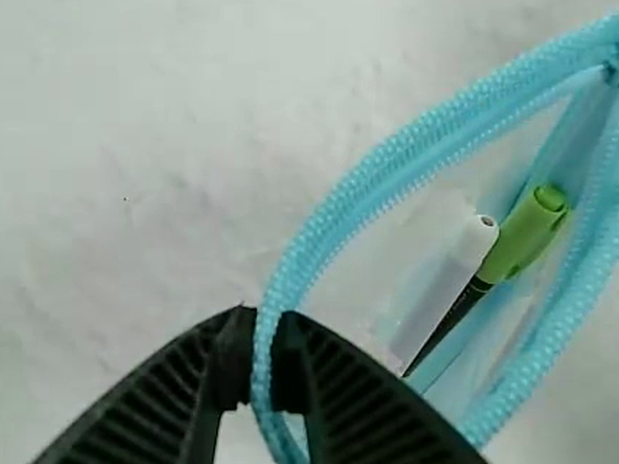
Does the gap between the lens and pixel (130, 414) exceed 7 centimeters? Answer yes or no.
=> yes
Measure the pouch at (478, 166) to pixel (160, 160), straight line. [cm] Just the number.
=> 15.2
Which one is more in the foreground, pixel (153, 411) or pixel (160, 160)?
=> pixel (153, 411)
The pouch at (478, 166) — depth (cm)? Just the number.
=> 30.1
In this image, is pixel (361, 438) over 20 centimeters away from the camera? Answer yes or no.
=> no
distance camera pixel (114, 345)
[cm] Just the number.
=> 30.9
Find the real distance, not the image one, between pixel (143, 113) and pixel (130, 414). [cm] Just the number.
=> 24.9
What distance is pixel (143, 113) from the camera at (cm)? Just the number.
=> 32.5
